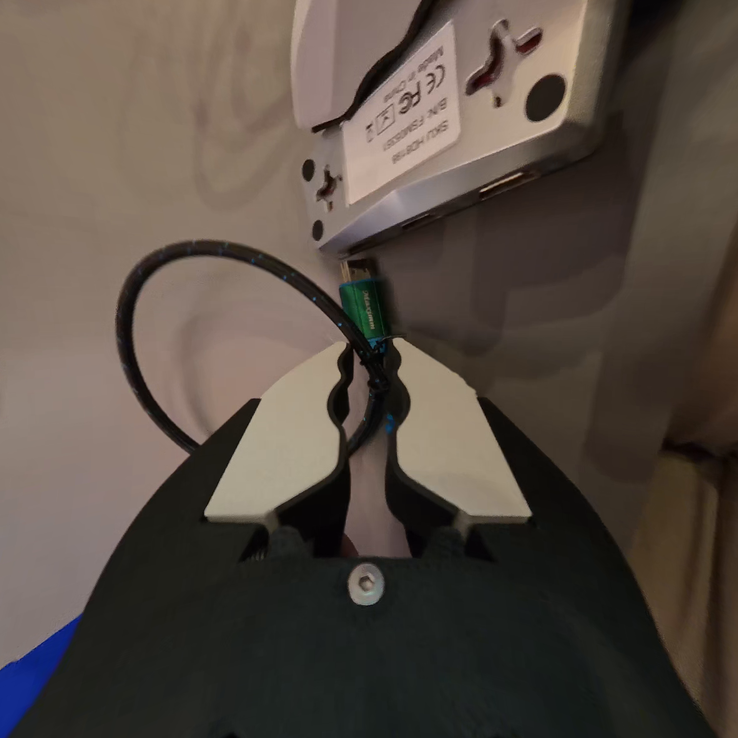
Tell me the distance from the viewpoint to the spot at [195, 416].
~7.2 inches
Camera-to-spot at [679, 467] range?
~7.6 inches
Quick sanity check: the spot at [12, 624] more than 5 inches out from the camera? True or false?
True
